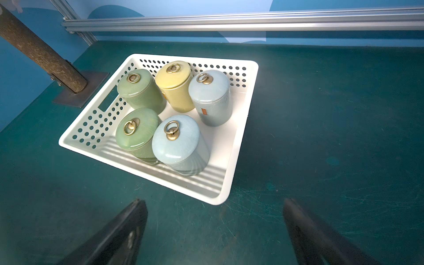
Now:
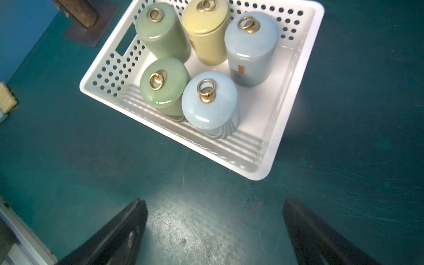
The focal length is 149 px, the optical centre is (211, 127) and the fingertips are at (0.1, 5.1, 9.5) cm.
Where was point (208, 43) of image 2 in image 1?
[177, 94]
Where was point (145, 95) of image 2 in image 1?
[119, 140]
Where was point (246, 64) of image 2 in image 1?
[207, 107]
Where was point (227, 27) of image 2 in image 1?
[190, 82]
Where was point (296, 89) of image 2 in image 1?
[245, 121]
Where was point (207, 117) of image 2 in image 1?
[173, 153]
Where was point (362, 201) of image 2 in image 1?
[328, 218]
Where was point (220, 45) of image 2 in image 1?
[188, 96]
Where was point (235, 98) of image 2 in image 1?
[197, 133]
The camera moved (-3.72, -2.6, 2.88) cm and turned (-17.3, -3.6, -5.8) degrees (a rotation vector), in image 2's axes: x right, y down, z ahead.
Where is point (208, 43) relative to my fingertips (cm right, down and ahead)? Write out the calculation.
Same point in image 1: (177, 94)
Lens distortion: small
With the camera's turn undone = (177, 94) rotated by (17.3, 3.6, 5.8) degrees = (189, 39)
Shift in x = 189 - 208 = -19 px
Pixels from centre = 189 - 211 = -22 px
Depth = (focal length × move right - pixels from centre × move ahead) / shift = (149 × (-3.72) - (-22) × 2.88) / (-19) = (-554.28 - (-63.36)) / (-19) = -490.92 / (-19) = 25.8 cm
Right of the camera ≈ -0.5 cm
Down from the camera ≈ -13.6 cm
Offset = (right, down, depth) - fingertips = (-0.5, -13.6, 25.8) - (0.1, 5.1, 9.5) = (-0.6, -18.7, 16.3) cm
Between the fingers? no
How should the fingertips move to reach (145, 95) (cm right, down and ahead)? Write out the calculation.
Same point in image 1: (119, 140)
Lens distortion: small
With the camera's turn undone = (119, 140) rotated by (17.3, 3.6, 5.8) degrees = (131, 86)
Shift in x = 131 - 145 = -14 px
Pixels from centre = 131 - 211 = -80 px
Depth = (focal length × move right - pixels from centre × move ahead) / shift = (149 × (-3.72) - (-80) × 2.88) / (-14) = (-554.28 - (-230.4)) / (-14) = -323.88 / (-14) = 23.1 cm
Right of the camera ≈ -10.3 cm
Down from the camera ≈ -4.6 cm
Offset = (right, down, depth) - fingertips = (-10.3, -4.6, 23.1) - (0.1, 5.1, 9.5) = (-10.4, -9.7, 13.6) cm
Between the fingers? no
